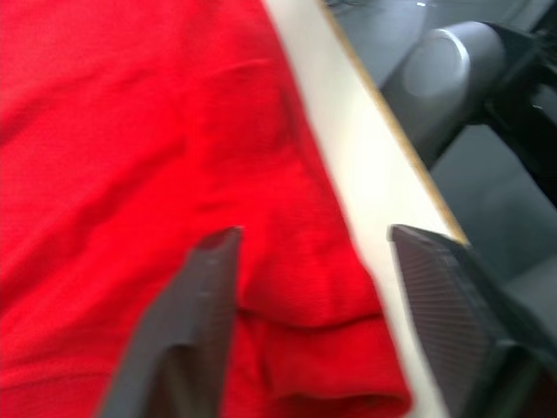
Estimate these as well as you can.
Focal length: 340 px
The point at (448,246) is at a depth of 8 centimetres.
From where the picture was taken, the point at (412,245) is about 9 centimetres away.
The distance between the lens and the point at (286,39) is 21 centimetres.
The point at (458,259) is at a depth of 7 centimetres.
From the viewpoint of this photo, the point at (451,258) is 7 centimetres away.
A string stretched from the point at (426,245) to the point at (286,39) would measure 18 centimetres.
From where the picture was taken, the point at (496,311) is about 6 centimetres away.
